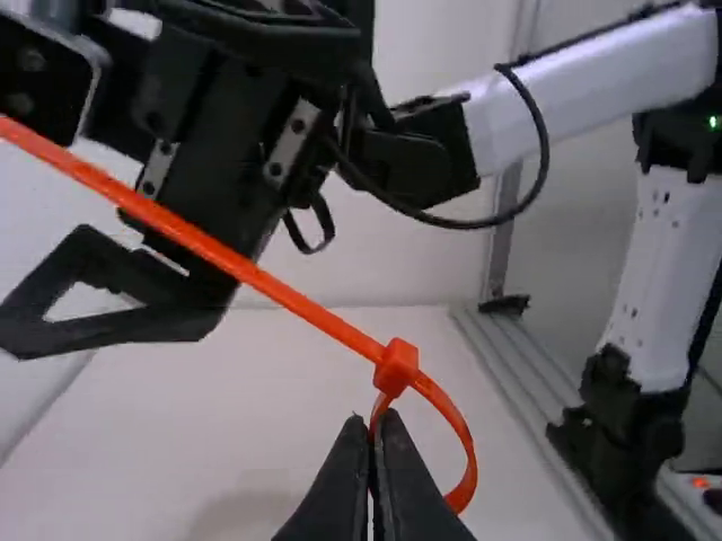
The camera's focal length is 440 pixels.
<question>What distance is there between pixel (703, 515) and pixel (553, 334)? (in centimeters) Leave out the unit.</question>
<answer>59.9</answer>
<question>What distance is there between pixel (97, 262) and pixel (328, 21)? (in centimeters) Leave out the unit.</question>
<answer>12.5</answer>
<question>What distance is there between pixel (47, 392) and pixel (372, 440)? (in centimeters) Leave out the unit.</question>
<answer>76.1</answer>
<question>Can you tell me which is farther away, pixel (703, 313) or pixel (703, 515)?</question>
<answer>pixel (703, 515)</answer>
